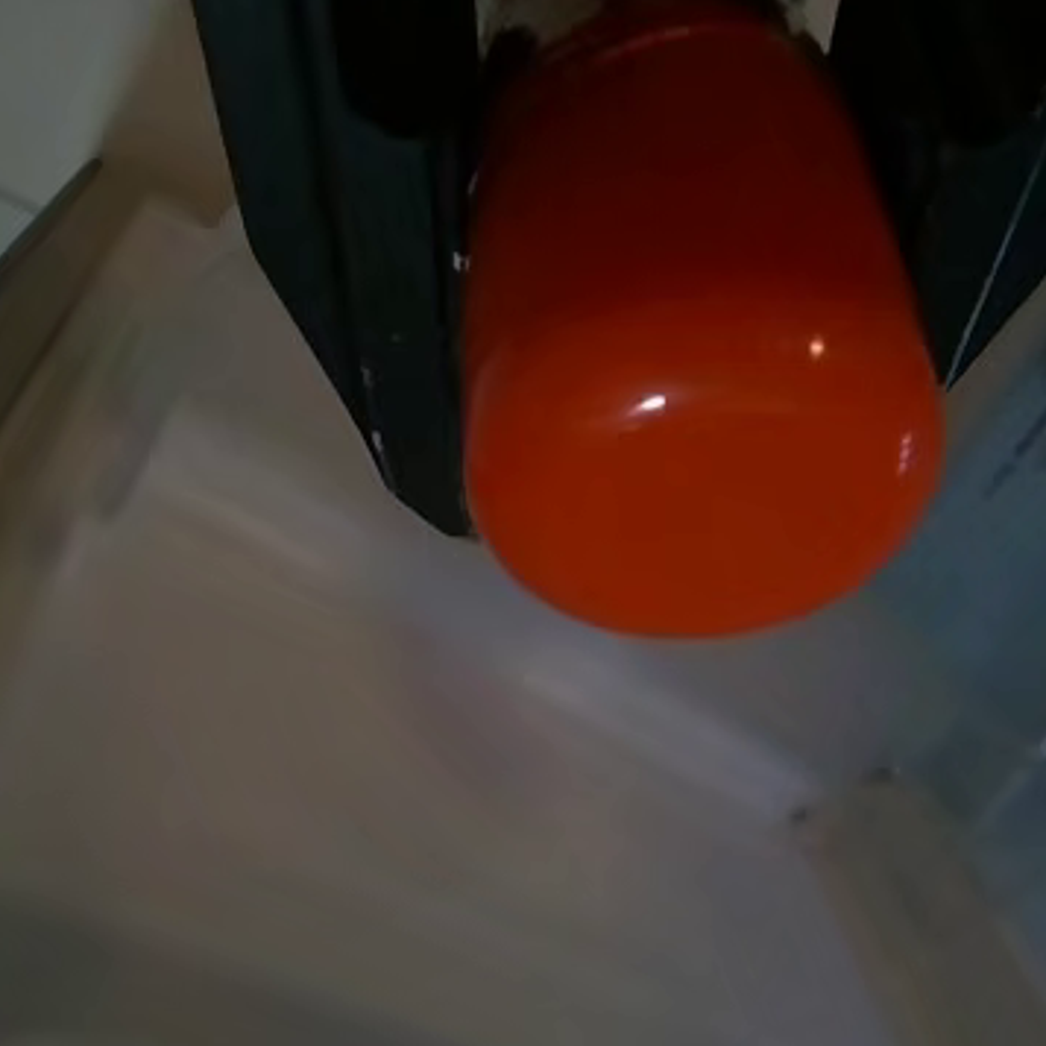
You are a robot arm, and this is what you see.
How broad is the red-orange round-ended container?
a: 1.0 inches b: 0.5 inches
a

Can you tell how far the red-orange round-ended container is from the camera?
a: 1.4 inches b: 2.4 inches
b

how long the red-orange round-ended container in real life
a: 1.5 inches b: 0.9 inches
a

